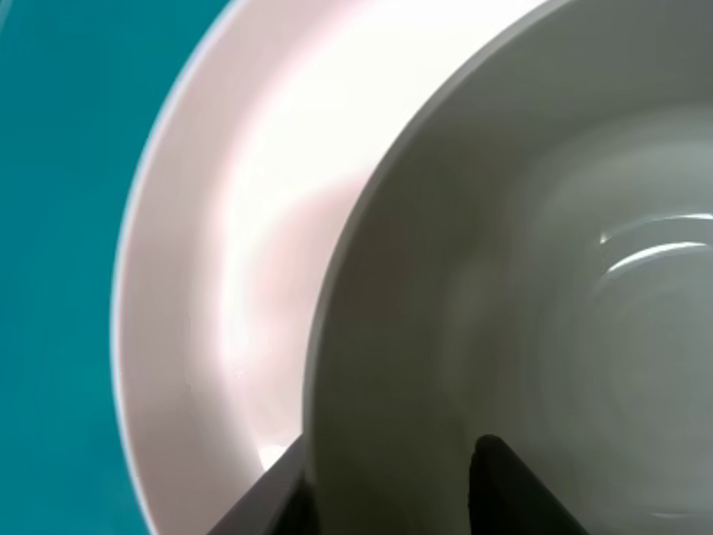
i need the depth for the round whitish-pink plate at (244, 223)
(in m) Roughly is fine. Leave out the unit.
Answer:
0.13
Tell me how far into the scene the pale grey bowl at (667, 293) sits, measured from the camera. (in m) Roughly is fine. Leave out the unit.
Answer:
0.11
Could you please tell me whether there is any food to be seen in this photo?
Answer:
No, there is no food to be seen.
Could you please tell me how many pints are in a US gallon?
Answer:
Eight pints
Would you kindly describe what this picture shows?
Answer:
A close-up view shows a grey bowl over a pale pinkish-white dish on a teal surface, with dark gripper tips at the bottom edge.
